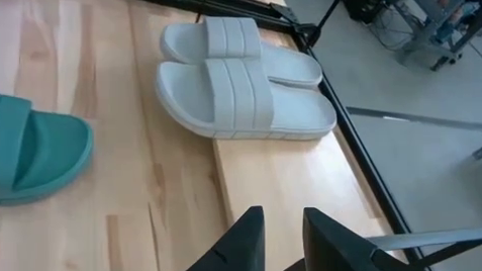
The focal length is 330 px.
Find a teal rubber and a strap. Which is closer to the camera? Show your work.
Teal rubber: at (15, 150), depth ≈ 28.7 cm
Strap: at (233, 33), depth ≈ 44.6 cm
Depths: 28.7 < 44.6
Closer: teal rubber
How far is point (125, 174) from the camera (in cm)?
37.4
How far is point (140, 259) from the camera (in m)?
0.33
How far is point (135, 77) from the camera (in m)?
0.47
